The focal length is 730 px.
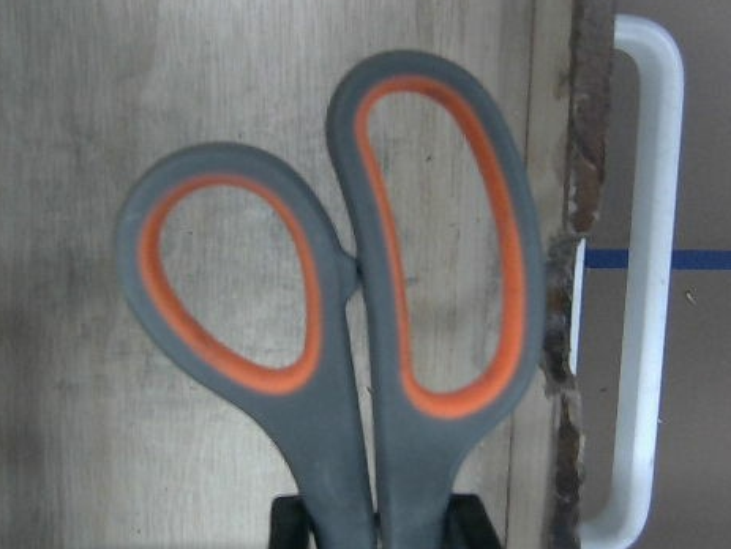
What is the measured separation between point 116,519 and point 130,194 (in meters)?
0.149

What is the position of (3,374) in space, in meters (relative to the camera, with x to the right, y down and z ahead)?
(-0.123, 0.034, 0.242)

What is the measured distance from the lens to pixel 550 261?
0.661 ft

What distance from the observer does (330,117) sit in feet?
0.489

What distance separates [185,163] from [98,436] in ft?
0.457

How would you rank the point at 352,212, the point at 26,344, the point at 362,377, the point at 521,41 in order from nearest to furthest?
the point at 352,212, the point at 362,377, the point at 521,41, the point at 26,344

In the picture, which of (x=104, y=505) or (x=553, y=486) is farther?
(x=104, y=505)

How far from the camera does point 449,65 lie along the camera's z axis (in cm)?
14.7

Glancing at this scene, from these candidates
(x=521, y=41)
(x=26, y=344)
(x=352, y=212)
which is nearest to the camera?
(x=352, y=212)

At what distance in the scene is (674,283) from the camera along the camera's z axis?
1.230 feet

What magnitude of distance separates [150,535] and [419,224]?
145 mm

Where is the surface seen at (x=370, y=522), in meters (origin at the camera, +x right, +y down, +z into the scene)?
(0.001, 0.051, 0.150)

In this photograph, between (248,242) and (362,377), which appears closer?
(362,377)

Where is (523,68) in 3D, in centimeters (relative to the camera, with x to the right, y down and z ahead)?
(4.6, -6.1, 21.9)

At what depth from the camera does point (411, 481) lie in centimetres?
15.5

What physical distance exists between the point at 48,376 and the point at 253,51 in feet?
0.423

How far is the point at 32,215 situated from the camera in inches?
9.26

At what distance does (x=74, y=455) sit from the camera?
250 millimetres

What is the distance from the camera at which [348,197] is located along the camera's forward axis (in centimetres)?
14.8

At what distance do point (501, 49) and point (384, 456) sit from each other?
13.5 centimetres

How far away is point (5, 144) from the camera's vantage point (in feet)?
0.760

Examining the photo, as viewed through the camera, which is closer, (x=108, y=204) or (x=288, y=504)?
(x=288, y=504)
